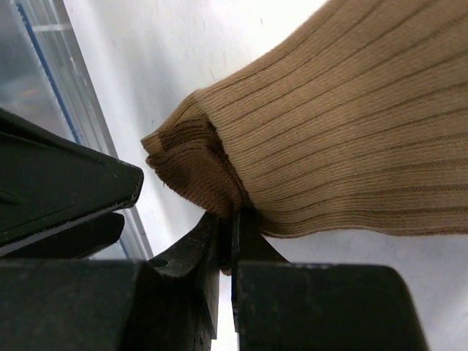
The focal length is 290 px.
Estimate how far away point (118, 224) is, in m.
0.142
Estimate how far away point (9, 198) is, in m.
0.079
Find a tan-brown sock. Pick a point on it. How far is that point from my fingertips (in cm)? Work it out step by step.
Where the fingertips would meet: at (229, 209), depth ≈ 14.9 cm
Tan-brown sock: at (351, 124), depth ≈ 8.5 cm
Forward = object depth - fingertip depth = 8.5 - 14.9 = -6.4 cm
Right of the fingertips ≈ 3.8 cm
Down from the fingertips ≈ -3.3 cm
Total distance = sqrt(forward^2 + right^2 + down^2) = sqrt((-6.4)^2 + 3.8^2 + (-3.3)^2) = 8.1 cm
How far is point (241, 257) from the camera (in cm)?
7.9
